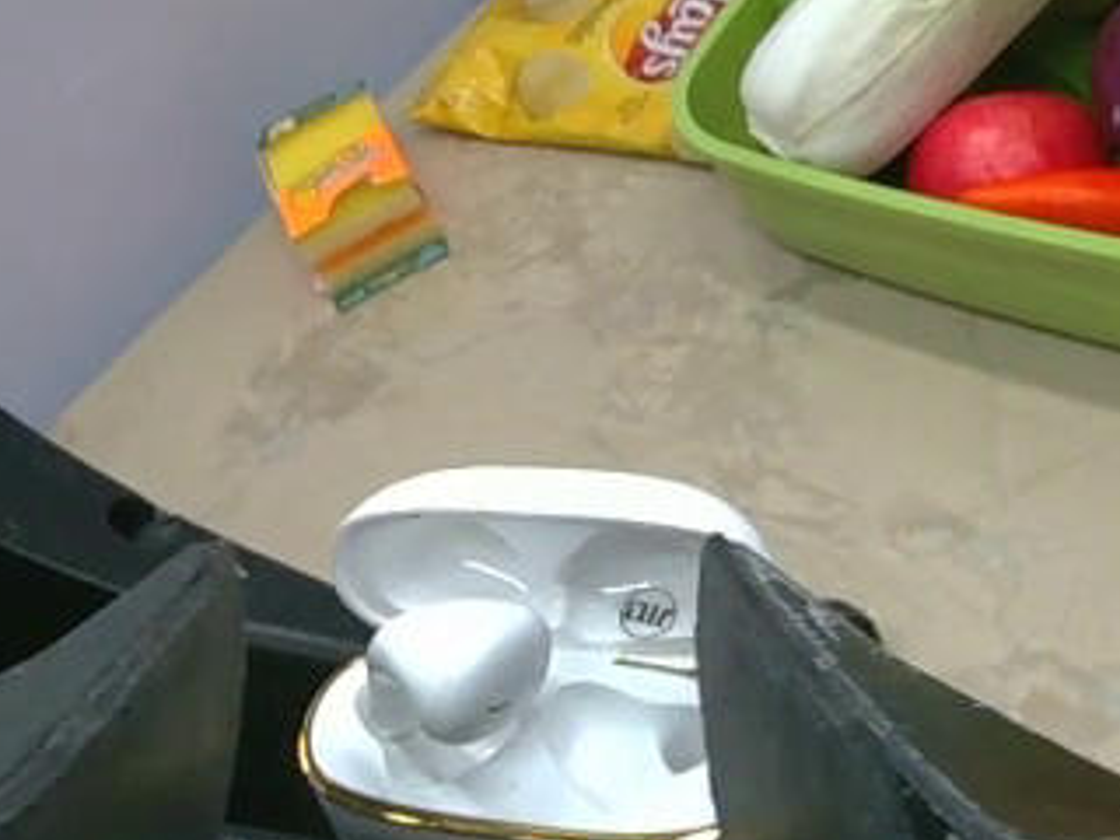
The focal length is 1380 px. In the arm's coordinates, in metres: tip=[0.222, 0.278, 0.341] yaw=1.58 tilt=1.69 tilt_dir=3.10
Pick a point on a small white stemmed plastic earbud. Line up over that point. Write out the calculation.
Small white stemmed plastic earbud: pixel (453, 666)
Where the gripper would land: (479, 597)
Offset right in the image ≈ -0.003 m
Offset up in the image ≈ -0.008 m
Image right, in the arm's axes = (cos(yaw), sin(yaw)) = (cos(1.58), sin(1.58)) = (-0.009, 1.000)
Image up, in the arm's axes = (-sin(yaw), cos(yaw)) = (-1.000, -0.009)
Move = offset right × image right + offset up × image up = -0.003 × (-0.009, 1.000) + (-0.008) × (-1.000, -0.009) = (0.008, -0.003) m
Target = tip + move = (0.222, 0.278) + (0.008, -0.003) = (0.230, 0.275) m
Distance to move = √(0.008² + (-0.003)²) = 0.009 m
Already lined up (within 0.02 m)? 0.009 < 0.02, so yes
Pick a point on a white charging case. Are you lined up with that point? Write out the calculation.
White charging case: pixel (600, 551)
Where the gripper would land: (479, 597)
Offset right in the image ≈ 0.015 m
Offset up in the image ≈ 0.001 m
Image right, in the arm's axes = (cos(yaw), sin(yaw)) = (cos(1.58), sin(1.58)) = (-0.009, 1.000)
Image up, in the arm's axes = (-sin(yaw), cos(yaw)) = (-1.000, -0.009)
Move = offset right × image right + offset up × image up = 0.015 × (-0.009, 1.000) + 0.001 × (-1.000, -0.009) = (-0.001, 0.015) m
Target = tip + move = (0.222, 0.278) + (-0.001, 0.015) = (0.221, 0.293) m
Distance to move = √((-0.001)² + 0.015²) = 0.015 m
Lined up (within 0.02 m)? 0.015 < 0.02, so yes
